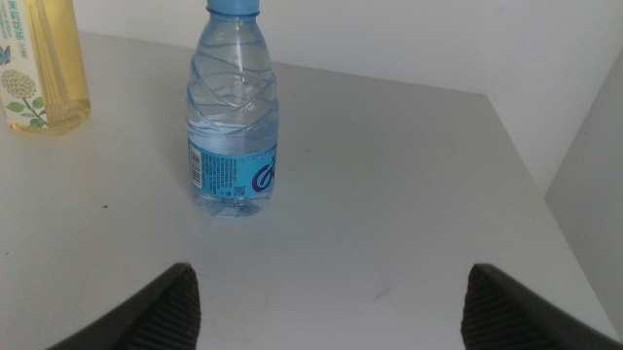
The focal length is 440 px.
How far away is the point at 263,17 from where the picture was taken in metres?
0.595

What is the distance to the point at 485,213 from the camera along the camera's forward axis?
0.399 metres

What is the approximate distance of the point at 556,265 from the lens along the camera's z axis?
1.148 feet

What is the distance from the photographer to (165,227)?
327 millimetres

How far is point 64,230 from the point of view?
0.309 m

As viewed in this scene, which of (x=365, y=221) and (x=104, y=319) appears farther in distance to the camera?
(x=365, y=221)

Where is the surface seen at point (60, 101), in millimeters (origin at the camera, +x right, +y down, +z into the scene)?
(-220, -68, 398)

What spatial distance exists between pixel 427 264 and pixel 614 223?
0.375 metres

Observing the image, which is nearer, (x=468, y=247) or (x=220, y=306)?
(x=220, y=306)

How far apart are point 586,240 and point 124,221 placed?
0.595 meters

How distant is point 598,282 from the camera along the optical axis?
57.0cm

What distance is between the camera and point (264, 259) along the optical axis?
0.313 meters

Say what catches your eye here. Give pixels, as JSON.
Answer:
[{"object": "water bottle", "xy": [234, 117]}]

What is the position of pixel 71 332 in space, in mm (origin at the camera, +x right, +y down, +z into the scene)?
(-129, 86, 244)

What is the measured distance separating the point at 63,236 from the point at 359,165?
0.866 ft

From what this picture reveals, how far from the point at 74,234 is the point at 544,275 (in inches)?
13.65

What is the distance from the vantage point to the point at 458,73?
62.5cm

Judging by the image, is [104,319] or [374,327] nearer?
[104,319]
